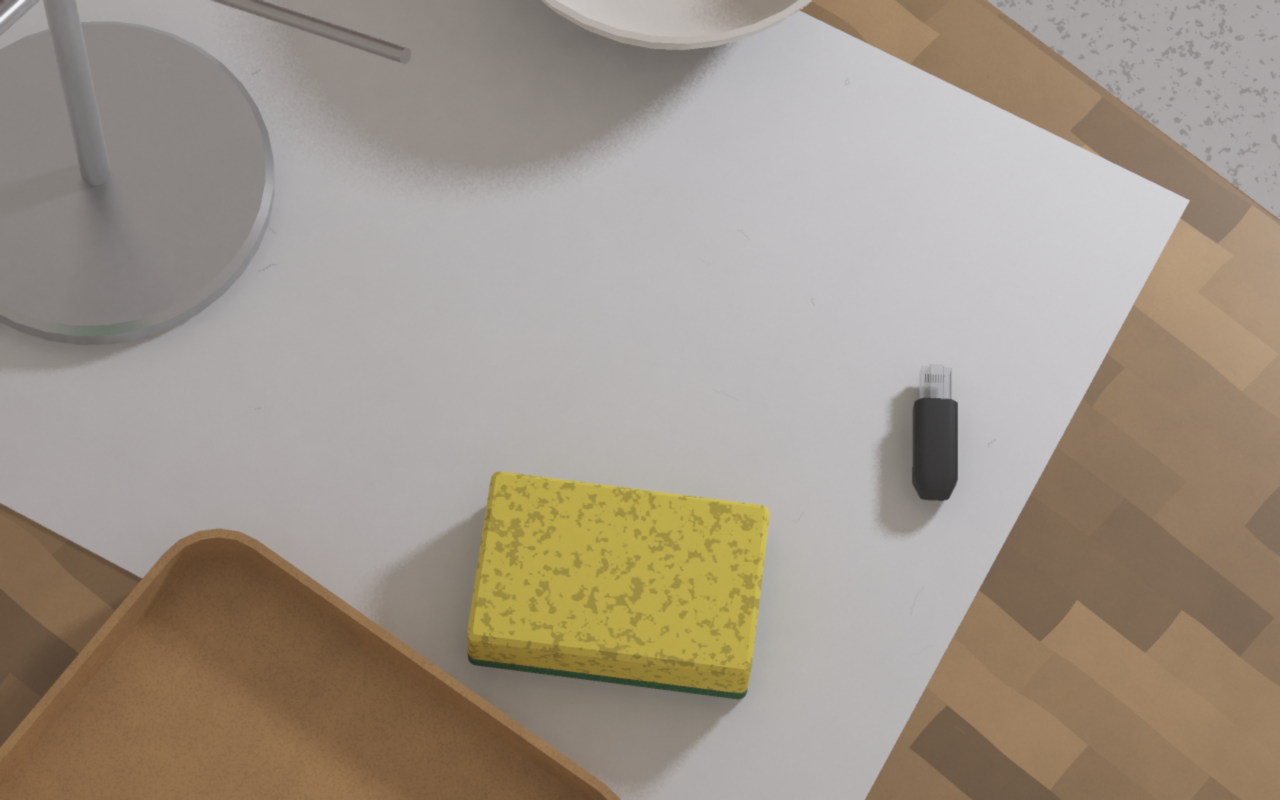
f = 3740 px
How far from the camera would you say pixel column 225, row 188 is, in m?
=> 1.45
How far into the scene is the sponge @ column 618, row 585, counting from the camera, in m?
=> 1.37
Distance of the plug @ column 935, row 435 from the lens, in m?
=> 1.42
is pixel column 331, row 695 behind pixel column 1169, row 104 depth-wise
=> No.
What is the Euclidean distance between the plug @ column 935, row 435 and the sponge @ column 618, row 585, in m?
=> 0.14
